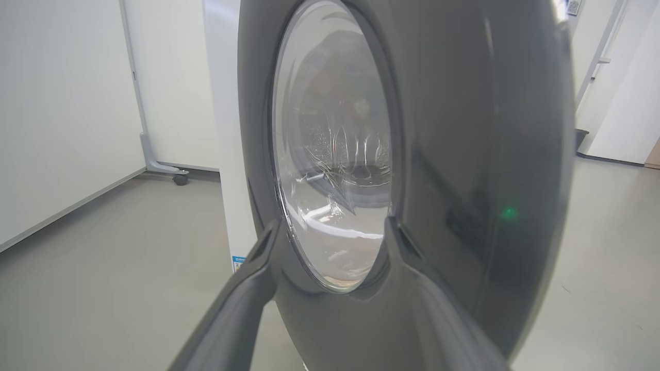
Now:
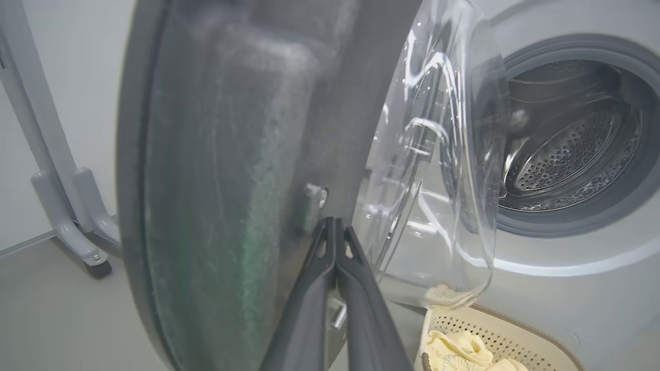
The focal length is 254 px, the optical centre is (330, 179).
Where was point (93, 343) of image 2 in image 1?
out of view
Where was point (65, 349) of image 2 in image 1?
out of view
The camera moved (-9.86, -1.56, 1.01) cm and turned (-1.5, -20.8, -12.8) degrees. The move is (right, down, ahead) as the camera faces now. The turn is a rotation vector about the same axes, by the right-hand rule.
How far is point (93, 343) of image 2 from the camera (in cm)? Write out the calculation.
Same point in image 1: out of view, so can't triangulate
Depth: about 45.0 cm
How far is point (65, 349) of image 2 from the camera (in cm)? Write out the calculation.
Same point in image 1: out of view, so can't triangulate
Depth: about 43.0 cm
